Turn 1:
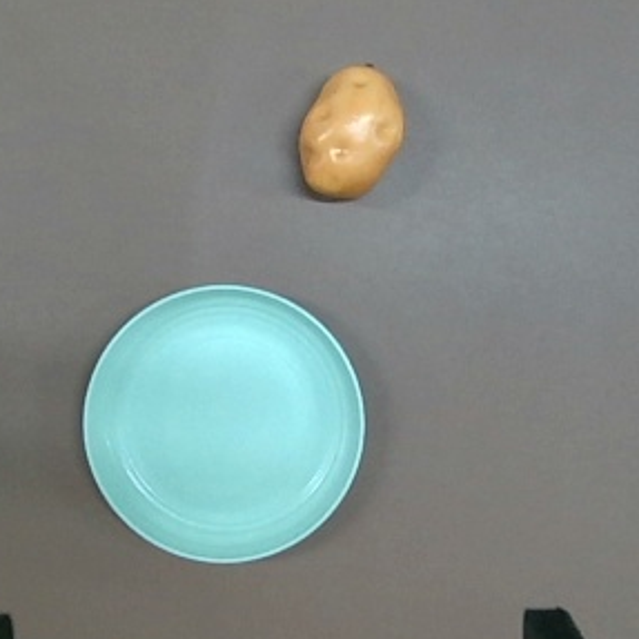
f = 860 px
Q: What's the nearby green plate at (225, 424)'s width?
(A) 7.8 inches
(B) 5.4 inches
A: A
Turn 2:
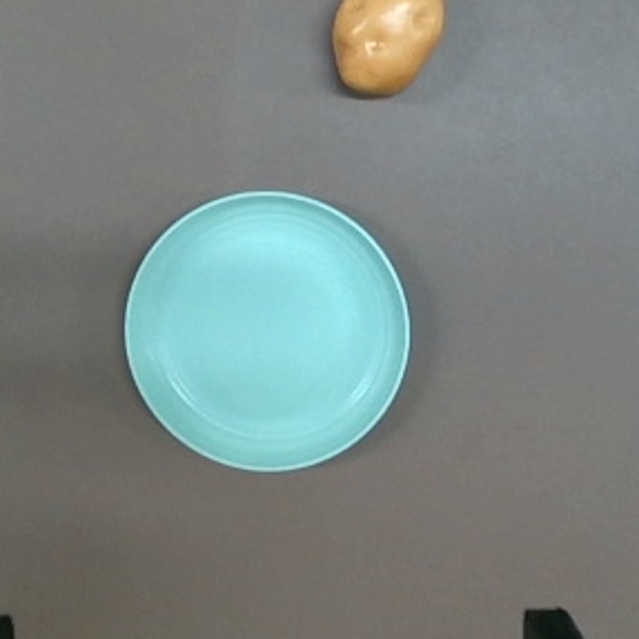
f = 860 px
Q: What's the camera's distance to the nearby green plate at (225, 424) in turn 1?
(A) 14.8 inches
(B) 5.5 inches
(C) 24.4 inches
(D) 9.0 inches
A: C
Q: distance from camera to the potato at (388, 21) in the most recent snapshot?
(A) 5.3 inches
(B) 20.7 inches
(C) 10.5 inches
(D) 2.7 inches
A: B
